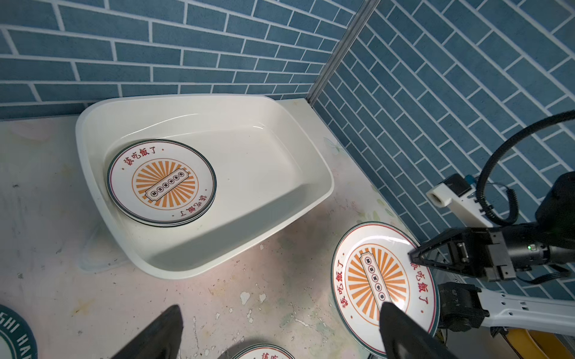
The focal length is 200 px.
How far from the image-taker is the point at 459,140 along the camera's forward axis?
24.34 inches

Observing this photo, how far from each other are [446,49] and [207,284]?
840 mm

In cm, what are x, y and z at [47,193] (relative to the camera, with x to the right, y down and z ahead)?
(-36.7, -0.7, 31.8)

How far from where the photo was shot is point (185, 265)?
350 millimetres

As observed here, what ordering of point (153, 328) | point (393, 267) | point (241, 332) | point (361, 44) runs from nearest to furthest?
point (153, 328)
point (393, 267)
point (241, 332)
point (361, 44)

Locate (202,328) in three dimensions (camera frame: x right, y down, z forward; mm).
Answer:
(-124, 198, 325)

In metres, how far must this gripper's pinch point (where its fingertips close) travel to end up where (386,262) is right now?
0.285

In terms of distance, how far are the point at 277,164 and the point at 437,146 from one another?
535 millimetres

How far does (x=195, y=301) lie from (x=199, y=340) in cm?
5.4

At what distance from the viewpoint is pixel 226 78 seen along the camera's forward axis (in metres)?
0.566

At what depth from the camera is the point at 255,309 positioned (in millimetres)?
375

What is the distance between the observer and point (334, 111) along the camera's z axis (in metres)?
0.869

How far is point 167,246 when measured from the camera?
35.5 centimetres

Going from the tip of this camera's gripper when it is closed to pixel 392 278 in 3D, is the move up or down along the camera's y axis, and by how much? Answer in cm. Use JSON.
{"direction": "down", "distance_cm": 6.8}

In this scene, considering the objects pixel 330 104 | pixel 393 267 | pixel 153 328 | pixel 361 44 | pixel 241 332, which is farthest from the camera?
pixel 330 104

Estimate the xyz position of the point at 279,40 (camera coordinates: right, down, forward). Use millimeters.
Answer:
(0, -413, 572)

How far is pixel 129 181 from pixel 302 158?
0.405m

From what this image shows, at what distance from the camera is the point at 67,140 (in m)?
0.367

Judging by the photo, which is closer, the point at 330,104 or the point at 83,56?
the point at 83,56

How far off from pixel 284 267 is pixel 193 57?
49.2cm

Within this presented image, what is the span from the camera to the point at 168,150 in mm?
412

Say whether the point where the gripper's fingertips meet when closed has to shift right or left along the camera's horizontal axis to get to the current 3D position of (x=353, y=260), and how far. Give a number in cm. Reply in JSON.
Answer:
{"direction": "right", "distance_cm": 10.9}

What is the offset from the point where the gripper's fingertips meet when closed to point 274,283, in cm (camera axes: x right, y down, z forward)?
(-1.0, 11.5, 31.9)

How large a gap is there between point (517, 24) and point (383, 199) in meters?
0.511

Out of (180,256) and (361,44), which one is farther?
(361,44)

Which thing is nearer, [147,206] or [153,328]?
[153,328]

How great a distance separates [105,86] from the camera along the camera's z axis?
1.343 feet
